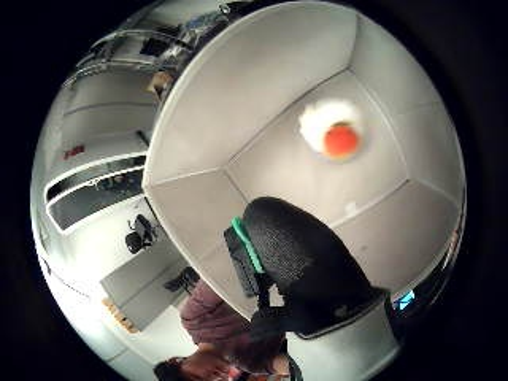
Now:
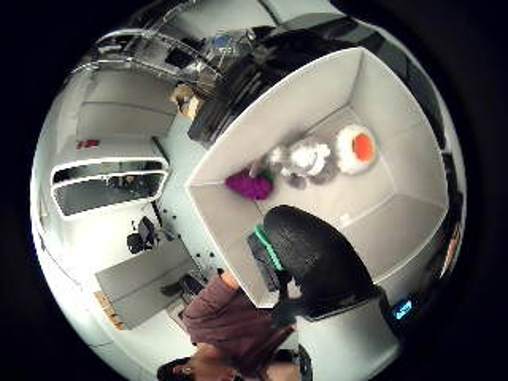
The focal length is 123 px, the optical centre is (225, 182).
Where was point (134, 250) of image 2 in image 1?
[133, 249]
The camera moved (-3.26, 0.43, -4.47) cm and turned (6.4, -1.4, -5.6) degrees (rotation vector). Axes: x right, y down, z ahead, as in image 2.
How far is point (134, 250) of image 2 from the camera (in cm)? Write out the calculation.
In image 1: (133, 249)
Lens distortion: too large to triangulate
Depth: about 64.5 cm
